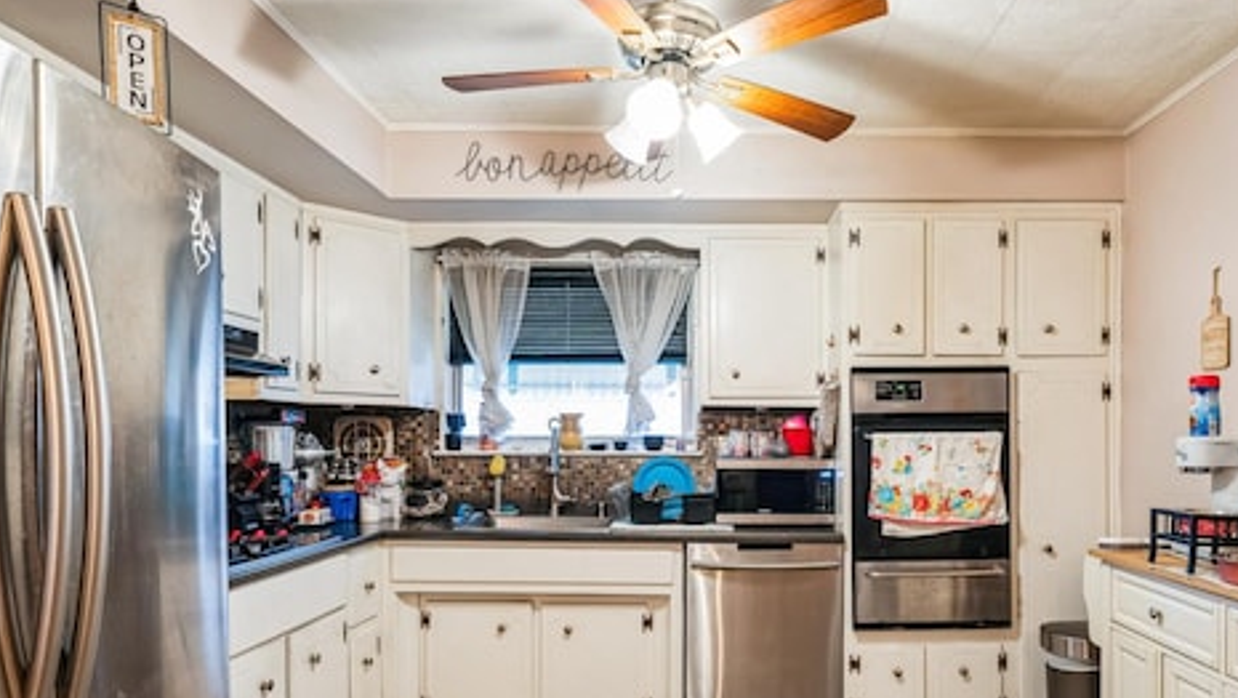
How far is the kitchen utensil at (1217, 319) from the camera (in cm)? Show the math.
Opposite edges: (1215, 265), (1214, 372)
Actual span ≈ 36.0 cm
Apparent span = √((1215 - 1214)² + (372 - 265)²) = 107 px
Focal length ≈ 730 px
Depth = focal length × actual span / apparent span = 730 × 36.0 / 107 = 245.6 cm
